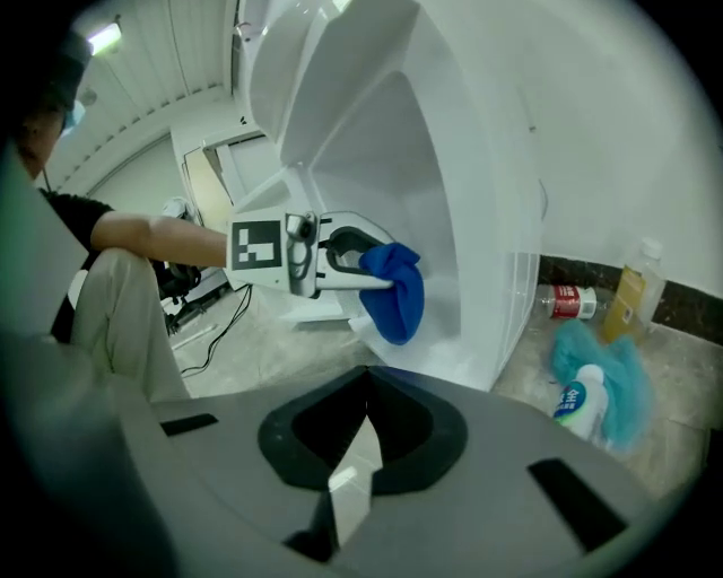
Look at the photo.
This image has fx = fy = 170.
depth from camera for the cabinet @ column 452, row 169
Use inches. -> The depth is 3.6 inches.
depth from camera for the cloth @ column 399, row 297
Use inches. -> The depth is 7.9 inches.
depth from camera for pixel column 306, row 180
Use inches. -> The depth is 10.8 inches.
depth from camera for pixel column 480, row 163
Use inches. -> The depth is 3.0 inches.
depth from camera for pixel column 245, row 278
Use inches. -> The depth is 5.9 inches.
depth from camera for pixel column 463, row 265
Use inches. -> The depth is 4.9 inches.
